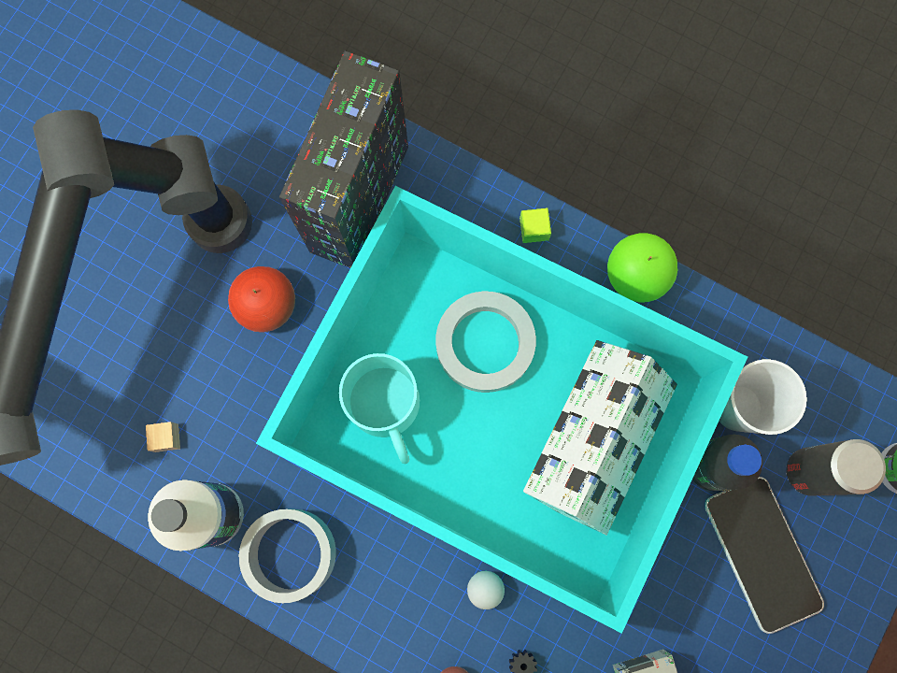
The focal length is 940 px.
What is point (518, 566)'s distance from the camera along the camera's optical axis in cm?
91.1

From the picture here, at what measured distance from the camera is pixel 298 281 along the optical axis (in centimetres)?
108.6

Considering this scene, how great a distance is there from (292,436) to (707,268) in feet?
3.526

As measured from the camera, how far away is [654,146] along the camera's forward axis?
1.879 meters

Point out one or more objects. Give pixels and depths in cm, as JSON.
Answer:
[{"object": "can", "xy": [836, 468], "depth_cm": 91.3}, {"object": "box", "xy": [602, 436], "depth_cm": 95.6}]

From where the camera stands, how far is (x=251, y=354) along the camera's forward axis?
1.071 m

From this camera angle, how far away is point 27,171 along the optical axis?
43.75 inches

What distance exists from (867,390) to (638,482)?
11.10 inches

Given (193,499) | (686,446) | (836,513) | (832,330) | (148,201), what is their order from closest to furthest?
(193,499) < (686,446) < (836,513) < (148,201) < (832,330)

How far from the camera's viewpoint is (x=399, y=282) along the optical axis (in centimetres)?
108.2

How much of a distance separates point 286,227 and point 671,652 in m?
0.640

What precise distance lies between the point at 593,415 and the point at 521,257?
17.9 cm

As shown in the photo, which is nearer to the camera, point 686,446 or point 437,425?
point 686,446

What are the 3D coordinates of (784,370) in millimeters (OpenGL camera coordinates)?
(346, -35, -968)

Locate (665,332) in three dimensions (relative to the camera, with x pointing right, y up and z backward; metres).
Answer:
(0.223, 0.004, -0.963)

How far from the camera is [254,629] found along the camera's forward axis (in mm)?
1714

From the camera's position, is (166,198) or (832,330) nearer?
(166,198)

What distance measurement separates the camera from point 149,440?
3.365 ft
